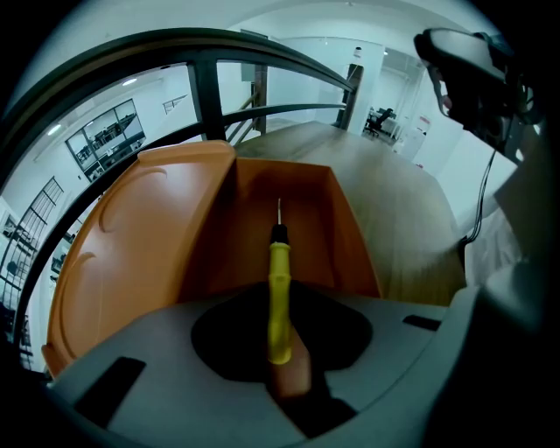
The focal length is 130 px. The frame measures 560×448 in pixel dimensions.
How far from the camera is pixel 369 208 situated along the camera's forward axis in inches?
6.98

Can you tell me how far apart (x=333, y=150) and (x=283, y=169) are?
0.234 metres

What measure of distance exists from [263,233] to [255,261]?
0.108 ft

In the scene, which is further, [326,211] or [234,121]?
[234,121]

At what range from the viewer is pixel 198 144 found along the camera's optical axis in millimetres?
115

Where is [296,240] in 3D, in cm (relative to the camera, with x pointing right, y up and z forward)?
(1.9, -2.1, 14.2)

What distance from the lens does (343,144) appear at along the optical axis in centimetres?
33.4

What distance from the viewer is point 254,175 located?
0.500 ft

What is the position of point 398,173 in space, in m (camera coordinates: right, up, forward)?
(0.310, 0.124, 0.262)

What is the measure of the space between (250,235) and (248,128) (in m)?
2.439

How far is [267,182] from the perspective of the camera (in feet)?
0.528

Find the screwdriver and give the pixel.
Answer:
(278, 289)

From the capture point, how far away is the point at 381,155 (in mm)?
322

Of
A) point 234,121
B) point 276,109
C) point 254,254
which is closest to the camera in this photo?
point 254,254

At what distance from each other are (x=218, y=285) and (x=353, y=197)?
21.5 centimetres

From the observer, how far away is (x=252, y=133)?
2.007 m

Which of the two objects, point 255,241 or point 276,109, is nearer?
point 255,241

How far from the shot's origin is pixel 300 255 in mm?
132
